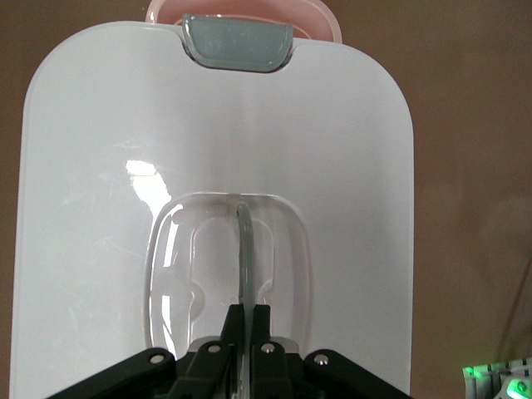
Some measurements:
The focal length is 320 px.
For a two-finger grasp, how wide is the grey clip near (222, 43)? -> 1.1 in.
Please, the length of the grey clip near (222, 43)? -> 2.4 in.
